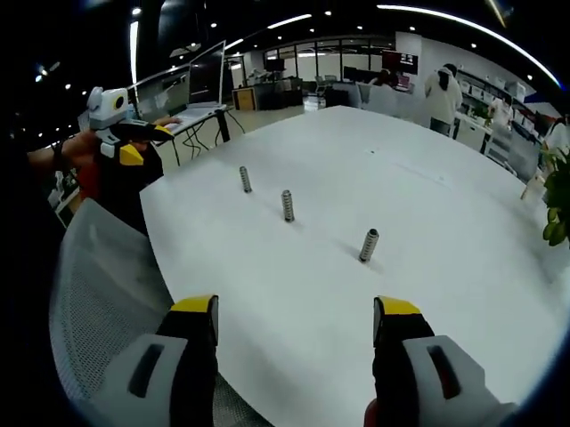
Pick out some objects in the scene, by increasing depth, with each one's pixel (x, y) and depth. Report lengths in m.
metal spring: [371, 237]; 0.212 m
metal spring: [286, 196]; 0.279 m
white desk: [297, 224]; 0.310 m
metal spring: [243, 172]; 0.354 m
black computer monitor: [206, 70]; 0.477 m
white desk: [192, 116]; 0.516 m
black computer monitor: [350, 73]; 3.824 m
black computer monitor: [275, 64]; 3.854 m
gray mesh chair: [321, 85]; 4.532 m

